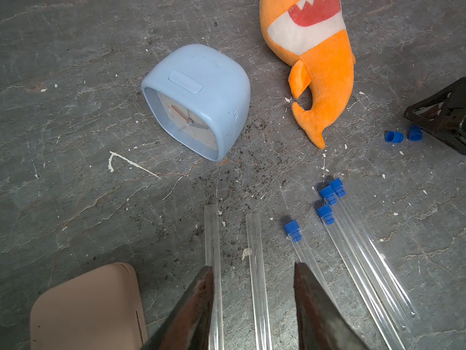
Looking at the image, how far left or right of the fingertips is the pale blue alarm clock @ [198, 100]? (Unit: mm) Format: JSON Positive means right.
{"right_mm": -46}

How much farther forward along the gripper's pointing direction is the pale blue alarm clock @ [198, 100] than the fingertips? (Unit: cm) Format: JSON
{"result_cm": 10.6}

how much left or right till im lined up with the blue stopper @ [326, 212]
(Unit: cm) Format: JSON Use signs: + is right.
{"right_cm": 8.3}

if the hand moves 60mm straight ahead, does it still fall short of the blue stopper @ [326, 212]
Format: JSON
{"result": true}

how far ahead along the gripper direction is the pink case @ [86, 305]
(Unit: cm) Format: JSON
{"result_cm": 3.3}

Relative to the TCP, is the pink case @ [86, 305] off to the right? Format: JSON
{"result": false}

